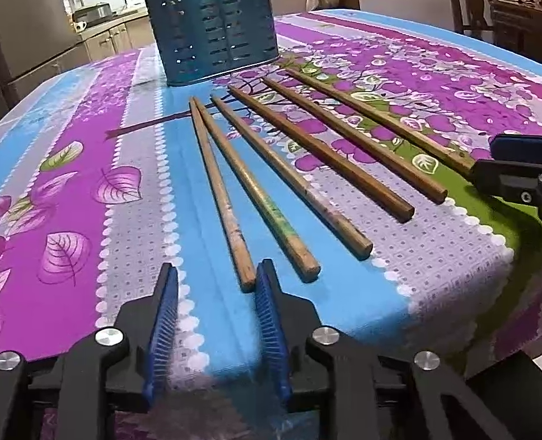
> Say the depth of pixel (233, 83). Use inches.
Along the camera's viewing axis, pixel (233, 83) is 13.6in out.
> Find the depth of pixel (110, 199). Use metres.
The camera sees pixel (110, 199) at a depth of 0.200m.
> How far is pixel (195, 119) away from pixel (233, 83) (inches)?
Measured in 3D, the distance from pixel (195, 119) to pixel (233, 83) is 3.8in.
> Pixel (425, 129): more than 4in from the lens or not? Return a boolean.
True
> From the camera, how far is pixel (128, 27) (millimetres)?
Pixel (128, 27) appears at a camera distance of 2628mm.
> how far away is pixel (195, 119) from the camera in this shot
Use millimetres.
The z-distance from the camera to pixel (195, 119) is 274mm.
